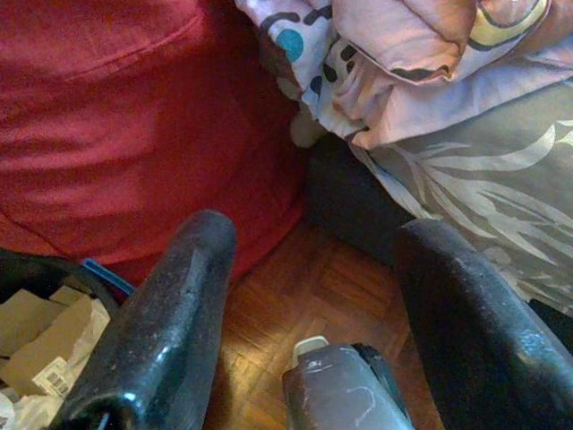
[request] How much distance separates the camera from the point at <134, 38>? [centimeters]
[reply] 25.4
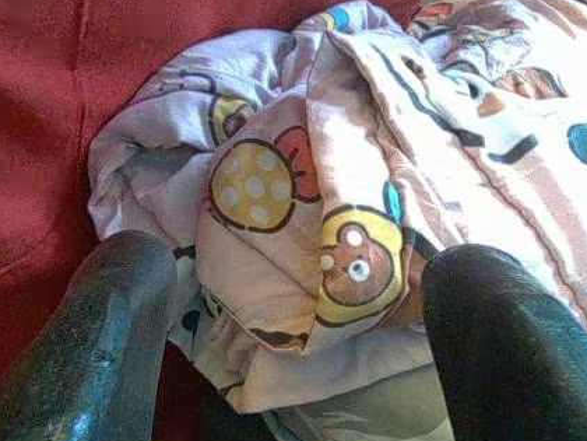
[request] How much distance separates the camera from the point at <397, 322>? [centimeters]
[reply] 36.0
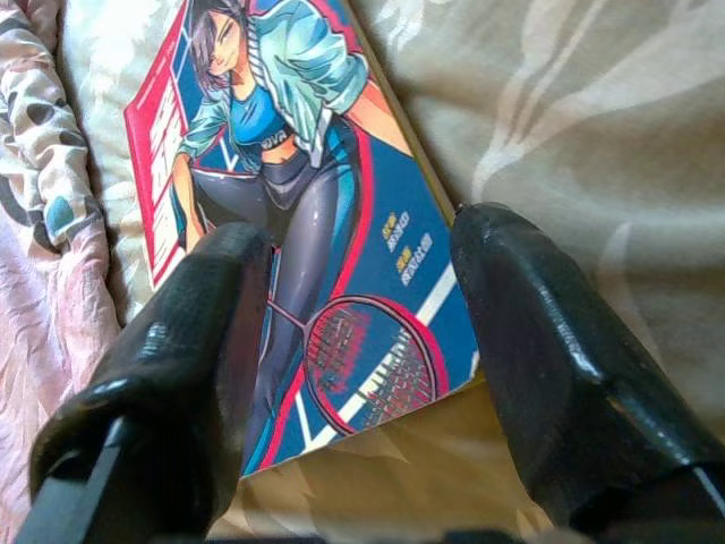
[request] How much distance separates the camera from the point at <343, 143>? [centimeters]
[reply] 14.4
